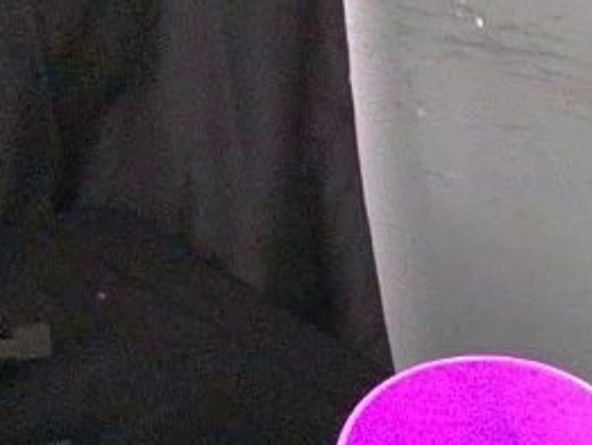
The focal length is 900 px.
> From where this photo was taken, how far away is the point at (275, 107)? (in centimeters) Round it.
Around 97 cm.
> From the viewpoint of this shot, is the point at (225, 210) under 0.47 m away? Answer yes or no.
No.
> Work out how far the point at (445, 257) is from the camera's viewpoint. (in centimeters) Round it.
101 cm from the camera.
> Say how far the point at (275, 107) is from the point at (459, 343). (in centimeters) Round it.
I get 35 cm.
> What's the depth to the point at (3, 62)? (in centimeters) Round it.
Looks like 87 cm.
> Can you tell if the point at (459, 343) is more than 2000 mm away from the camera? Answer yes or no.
No.
